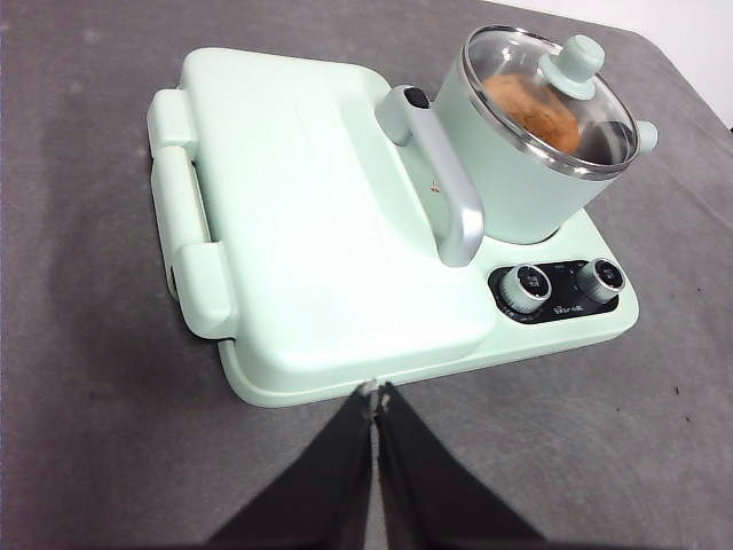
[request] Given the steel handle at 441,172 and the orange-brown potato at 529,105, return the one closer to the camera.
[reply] the steel handle
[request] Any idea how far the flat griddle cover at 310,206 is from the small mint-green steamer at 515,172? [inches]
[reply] 5.9 inches
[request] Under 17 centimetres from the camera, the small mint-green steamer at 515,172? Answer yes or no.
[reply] no
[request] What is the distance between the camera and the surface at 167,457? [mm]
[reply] 298 millimetres
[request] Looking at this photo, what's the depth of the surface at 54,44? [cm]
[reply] 43.4 centimetres
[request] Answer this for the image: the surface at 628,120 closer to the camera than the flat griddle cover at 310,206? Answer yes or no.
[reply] no
